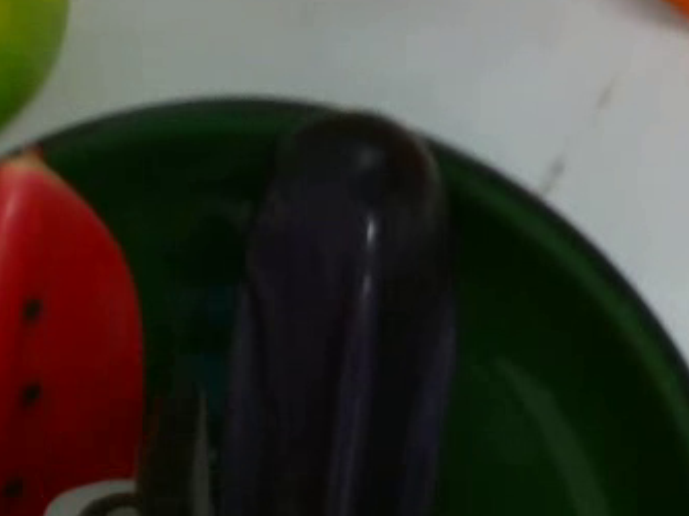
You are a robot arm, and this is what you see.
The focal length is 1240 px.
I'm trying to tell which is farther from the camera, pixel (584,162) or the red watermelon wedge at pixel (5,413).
My answer is pixel (584,162).
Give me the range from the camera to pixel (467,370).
It's roughly 0.294m from the lens.
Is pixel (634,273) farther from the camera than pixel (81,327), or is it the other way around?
Pixel (634,273) lies farther out.
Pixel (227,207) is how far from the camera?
Approximately 0.291m.
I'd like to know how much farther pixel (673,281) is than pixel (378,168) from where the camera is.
0.055m, approximately.
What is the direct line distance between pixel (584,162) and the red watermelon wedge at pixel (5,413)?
0.157m or so.
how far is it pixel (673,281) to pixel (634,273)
That's roughly 0.009m.
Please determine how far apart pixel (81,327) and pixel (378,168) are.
About 0.068m apart.
